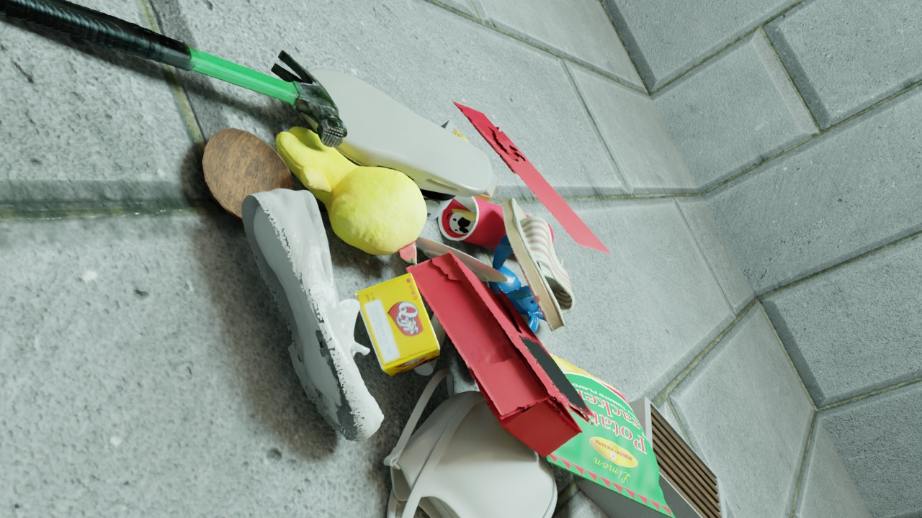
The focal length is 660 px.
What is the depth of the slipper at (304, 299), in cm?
61.7
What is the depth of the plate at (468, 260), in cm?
84.1
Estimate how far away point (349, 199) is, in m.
0.71
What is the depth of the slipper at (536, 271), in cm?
83.9
